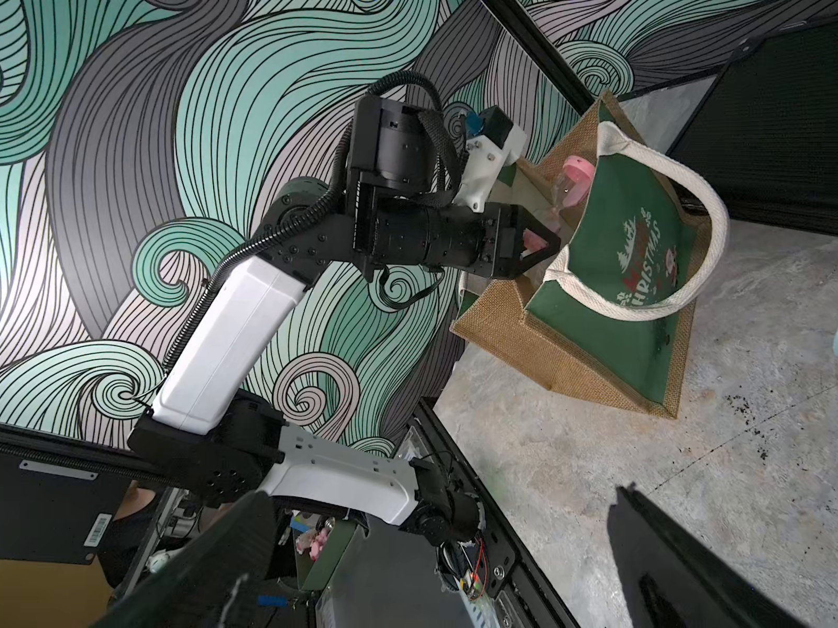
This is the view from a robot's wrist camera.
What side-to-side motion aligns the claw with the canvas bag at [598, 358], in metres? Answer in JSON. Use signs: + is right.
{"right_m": 0.163}
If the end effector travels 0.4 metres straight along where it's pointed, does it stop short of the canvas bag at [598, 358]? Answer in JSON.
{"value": false}
